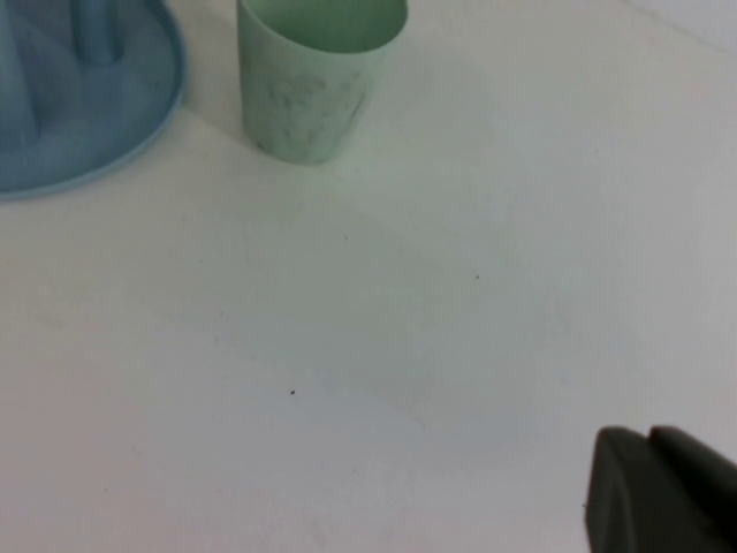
Report the depth value at the green cup at (313,81). -> 30 centimeters.
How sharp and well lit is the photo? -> The photo is evenly lit but slightly soft, with no harsh shadows.
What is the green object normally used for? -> Holding drinks
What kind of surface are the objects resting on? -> A plain, off-white tabletop with small dark specks
how far away is the point at (257,244) from the camera in this shot -> 34 centimeters.
